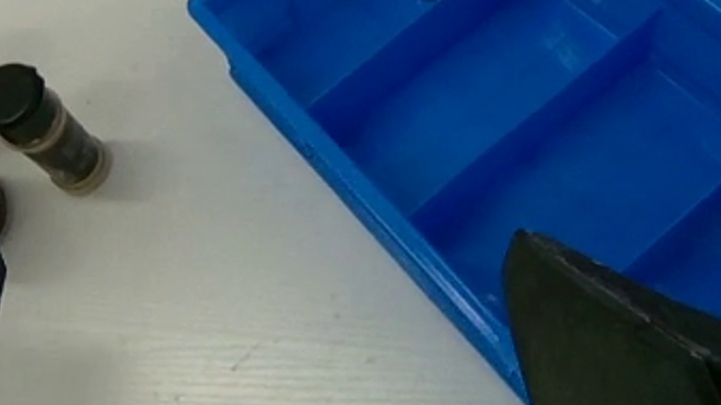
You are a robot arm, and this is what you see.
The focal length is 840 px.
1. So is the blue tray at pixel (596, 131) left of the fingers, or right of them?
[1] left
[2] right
[2]
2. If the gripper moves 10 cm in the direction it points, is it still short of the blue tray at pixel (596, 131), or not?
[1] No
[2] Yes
[2]
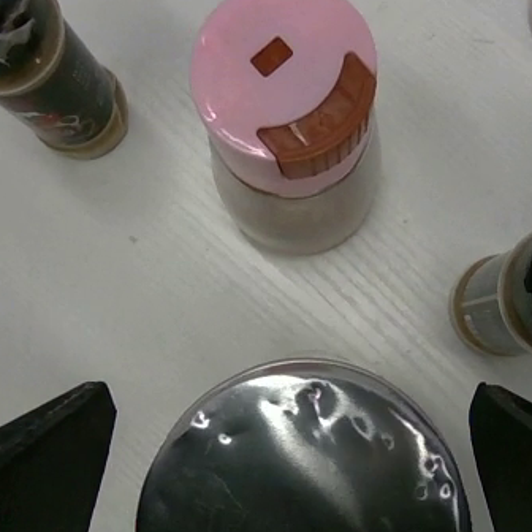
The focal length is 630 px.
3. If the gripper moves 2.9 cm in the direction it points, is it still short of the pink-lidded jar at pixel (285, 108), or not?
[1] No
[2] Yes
[2]
